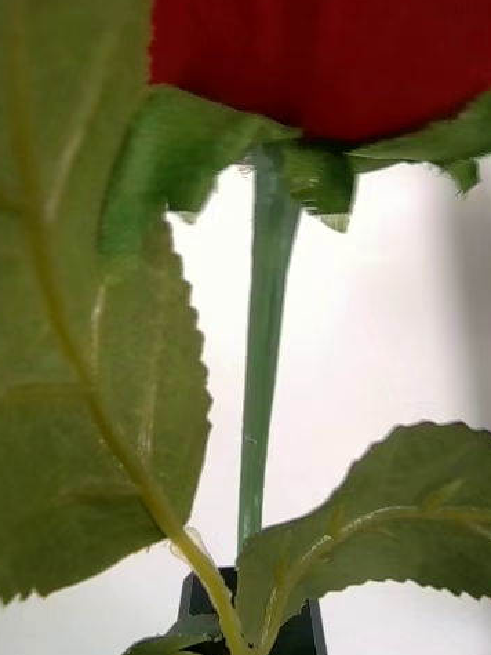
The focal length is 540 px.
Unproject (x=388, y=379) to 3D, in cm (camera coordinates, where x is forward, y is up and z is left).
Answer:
(30.3, -2.9, -7.9)

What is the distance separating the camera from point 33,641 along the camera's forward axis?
33.2 centimetres

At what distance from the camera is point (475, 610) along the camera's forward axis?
32.9 cm

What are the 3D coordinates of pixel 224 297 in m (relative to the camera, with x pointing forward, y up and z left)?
(0.295, 0.017, 0.012)

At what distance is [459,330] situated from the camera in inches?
11.73

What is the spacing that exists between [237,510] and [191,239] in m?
0.16

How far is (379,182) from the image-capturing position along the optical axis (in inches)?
11.18

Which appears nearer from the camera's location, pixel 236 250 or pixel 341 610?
pixel 236 250

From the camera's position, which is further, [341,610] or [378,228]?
[341,610]

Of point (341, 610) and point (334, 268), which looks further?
point (341, 610)

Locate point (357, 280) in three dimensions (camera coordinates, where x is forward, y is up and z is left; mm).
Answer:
(293, 25, -61)

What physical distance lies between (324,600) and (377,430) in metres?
0.11

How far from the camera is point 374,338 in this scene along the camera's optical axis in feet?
0.98

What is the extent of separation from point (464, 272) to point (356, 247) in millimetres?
60

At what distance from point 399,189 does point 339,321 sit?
0.08 metres

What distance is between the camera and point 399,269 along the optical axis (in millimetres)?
292

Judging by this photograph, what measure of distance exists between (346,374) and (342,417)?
0.081 feet

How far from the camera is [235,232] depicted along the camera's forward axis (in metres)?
0.29

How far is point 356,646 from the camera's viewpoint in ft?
1.09

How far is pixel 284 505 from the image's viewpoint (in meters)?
0.32

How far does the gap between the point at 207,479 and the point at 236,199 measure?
0.16m
